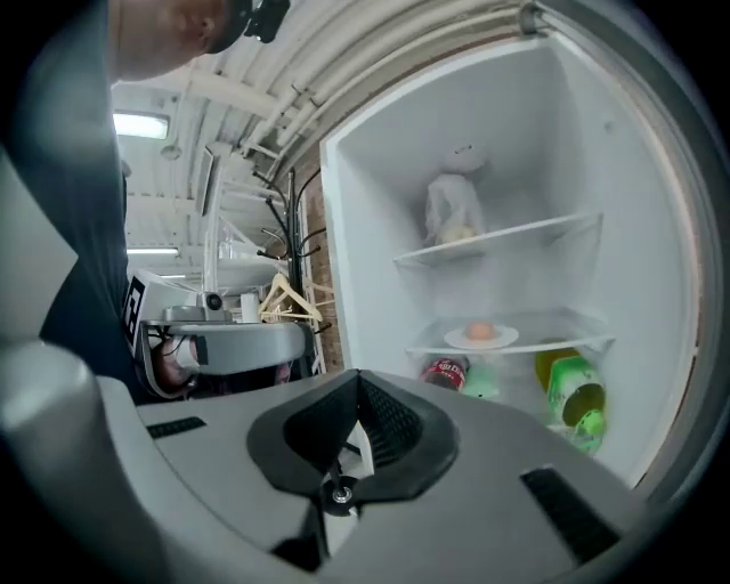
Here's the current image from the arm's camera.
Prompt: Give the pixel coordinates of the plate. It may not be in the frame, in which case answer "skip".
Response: column 503, row 337

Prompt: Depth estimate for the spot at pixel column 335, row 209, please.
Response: 0.273 meters

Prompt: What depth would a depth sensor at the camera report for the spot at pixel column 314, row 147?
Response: 1.149 meters

